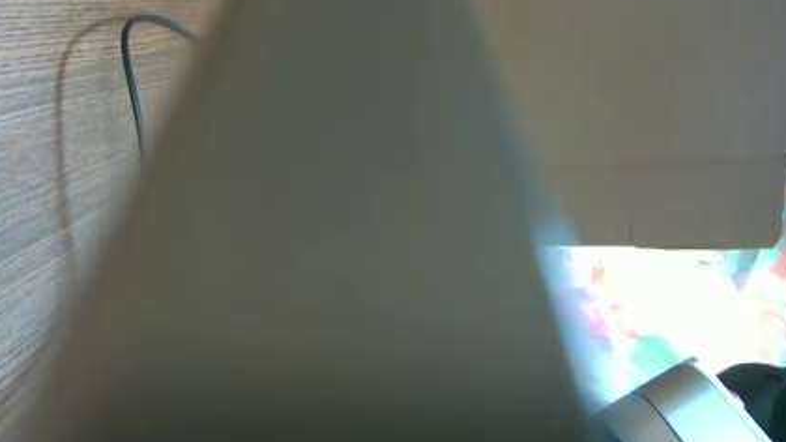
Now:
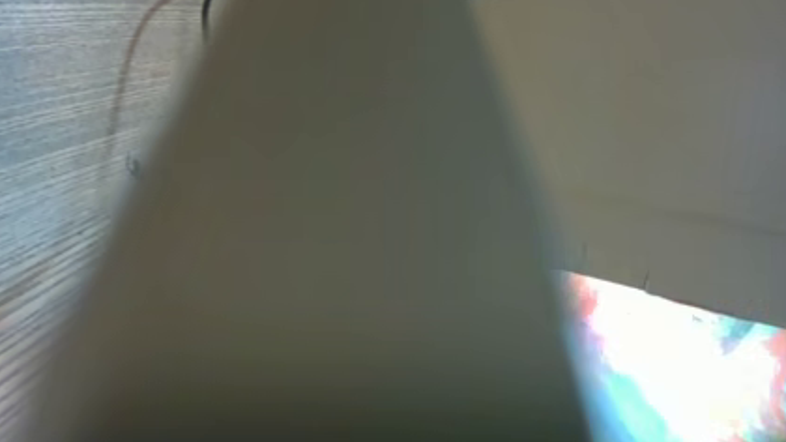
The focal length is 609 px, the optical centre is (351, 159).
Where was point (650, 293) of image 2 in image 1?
[640, 247]
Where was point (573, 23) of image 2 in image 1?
[499, 14]
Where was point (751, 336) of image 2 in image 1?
[758, 265]
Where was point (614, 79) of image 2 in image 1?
[550, 56]
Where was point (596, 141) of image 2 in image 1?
[549, 117]
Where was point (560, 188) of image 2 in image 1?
[528, 169]
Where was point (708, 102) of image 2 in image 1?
[640, 56]
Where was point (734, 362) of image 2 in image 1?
[750, 295]
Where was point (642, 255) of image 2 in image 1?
[622, 213]
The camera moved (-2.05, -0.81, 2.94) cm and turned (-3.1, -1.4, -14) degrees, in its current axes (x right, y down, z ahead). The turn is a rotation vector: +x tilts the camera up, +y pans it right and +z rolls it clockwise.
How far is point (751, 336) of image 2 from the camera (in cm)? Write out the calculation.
Same point in image 1: (758, 265)
Lens distortion: small
Corrected for the turn = (758, 265) rotated by (3.1, 1.4, 14) degrees = (740, 330)
Disparity in x = 740 - 751 = -11 px
Pixels from centre = 740 - 351 = 389 px
Depth = (focal length × move right - pixels from centre × move ahead) / disparity = (609 × (-2.05) - 389 × 2.94) / (-11) = (-1248.45 - 1143.66) / (-11) = -2392.11 / (-11) = 217.5 cm
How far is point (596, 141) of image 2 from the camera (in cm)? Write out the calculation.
Same point in image 1: (549, 117)
Lens distortion: small
Corrected for the turn = (549, 117) rotated by (3.1, 1.4, 14) degrees = (574, 135)
Disparity in x = 574 - 596 = -22 px
Pixels from centre = 574 - 351 = 223 px
Depth = (focal length × move right - pixels from centre × move ahead) / disparity = (609 × (-2.05) - 223 × 2.94) / (-22) = (-1248.45 - 655.62) / (-22) = -1904.07 / (-22) = 86.5 cm
